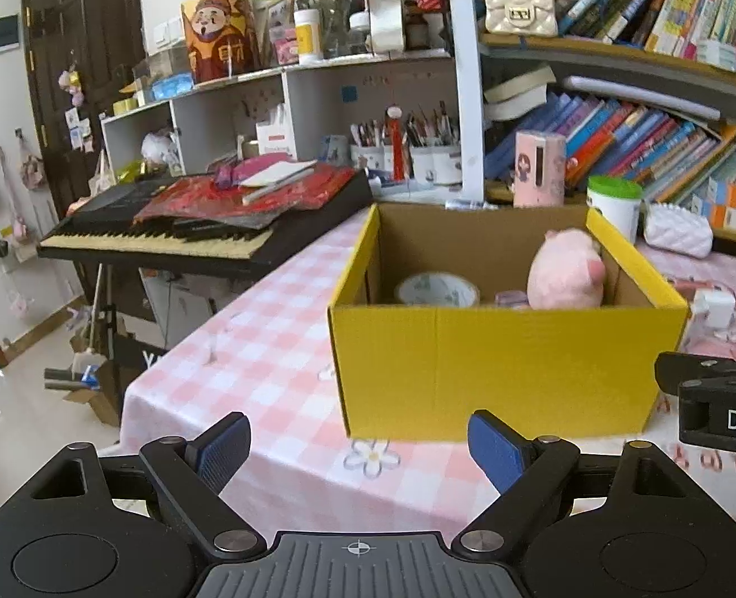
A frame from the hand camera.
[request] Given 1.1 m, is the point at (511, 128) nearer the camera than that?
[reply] yes
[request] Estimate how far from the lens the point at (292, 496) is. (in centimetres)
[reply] 31.4 cm
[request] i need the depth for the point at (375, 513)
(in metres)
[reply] 0.274 m
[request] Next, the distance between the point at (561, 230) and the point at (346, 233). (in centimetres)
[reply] 38.6 cm
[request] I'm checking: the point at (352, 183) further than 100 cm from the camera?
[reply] no
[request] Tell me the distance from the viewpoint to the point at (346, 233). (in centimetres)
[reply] 71.3 cm
